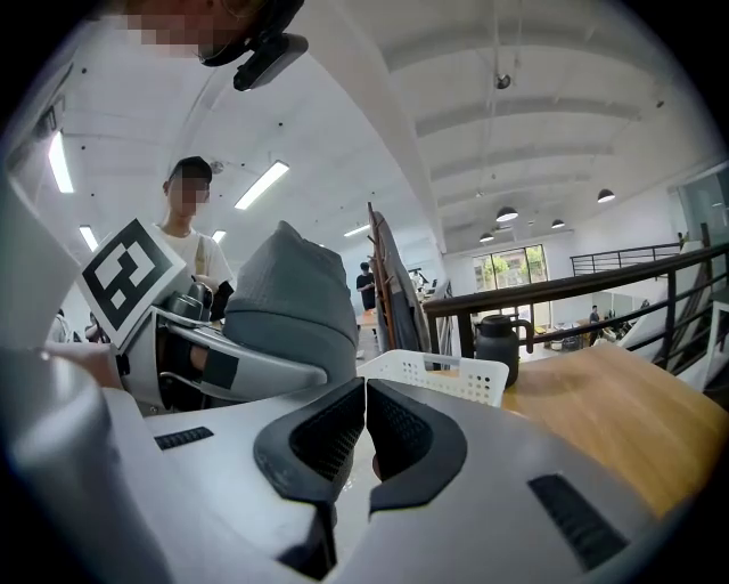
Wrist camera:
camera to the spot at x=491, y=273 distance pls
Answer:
It's about 554 centimetres away.
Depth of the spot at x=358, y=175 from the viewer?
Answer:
I'd estimate 323 centimetres.
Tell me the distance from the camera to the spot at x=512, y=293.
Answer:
Close to 58 centimetres.
